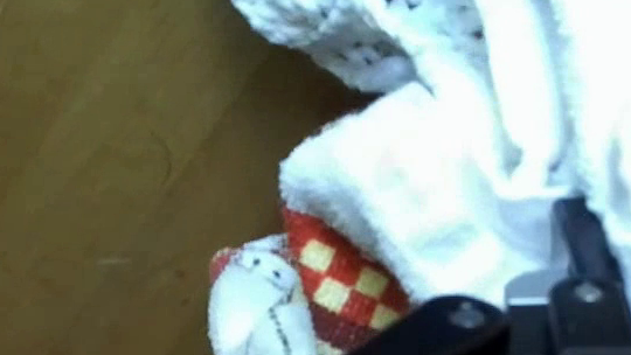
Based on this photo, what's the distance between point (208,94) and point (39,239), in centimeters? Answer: Around 9.5 centimeters.
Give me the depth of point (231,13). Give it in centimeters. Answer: Around 31.5 centimeters.
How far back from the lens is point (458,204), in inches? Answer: Around 6.4 inches.
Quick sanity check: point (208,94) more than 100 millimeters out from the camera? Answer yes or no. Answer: Yes.
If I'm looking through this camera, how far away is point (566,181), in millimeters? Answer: Around 152 millimeters.
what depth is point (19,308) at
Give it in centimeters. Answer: Around 38.5 centimeters.
